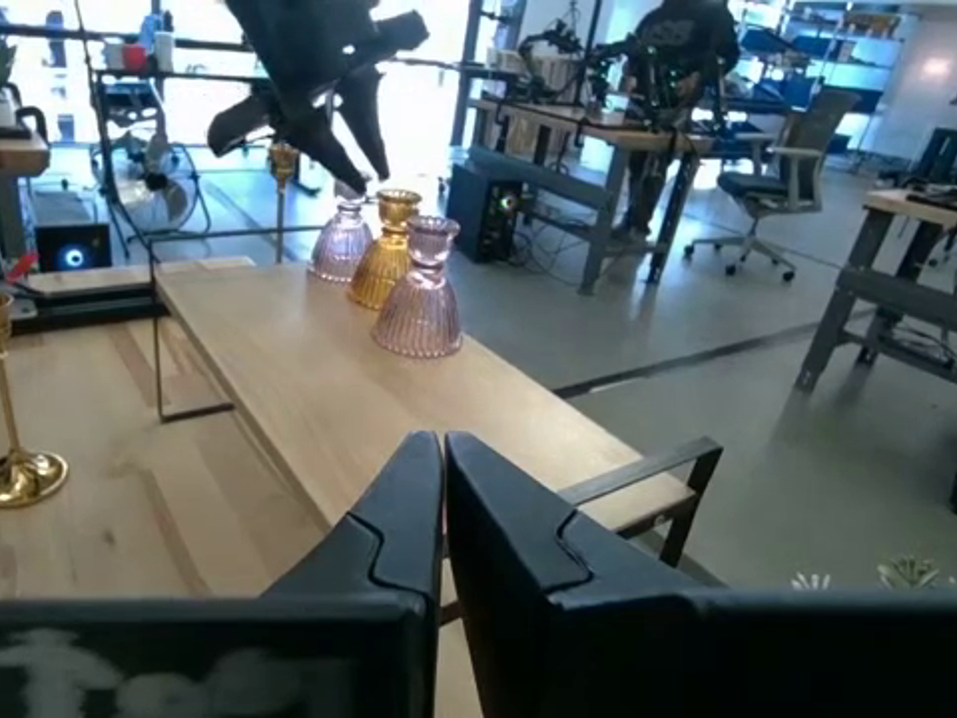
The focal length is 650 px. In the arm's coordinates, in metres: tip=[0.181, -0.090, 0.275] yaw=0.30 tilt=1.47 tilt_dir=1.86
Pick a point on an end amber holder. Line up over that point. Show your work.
End amber holder: at (385, 262)
Spot straight below the gripper: below the image
Gap right in the image ≈ -0.010 m
Gap up in the image ≈ 0.420 m
Image right, in the arm's axes = (cos(yaw), sin(yaw)) = (cos(0.30), sin(0.30)) = (0.955, 0.296)
Image up, in the arm's axes = (-sin(yaw), cos(yaw)) = (-0.296, 0.955)
Move = gap right × image right + gap up × image up = -0.010 × (0.955, 0.296) + 0.420 × (-0.296, 0.955) = (-0.134, 0.398) m
New position = tip + move = (0.181, -0.090) + (-0.134, 0.398) = (0.047, 0.308) m
Length of the move = √((-0.134)² + 0.398²) = 0.420 m
Lined up before moving (within 0.02 m)? 0.420 ≥ 0.02, so no
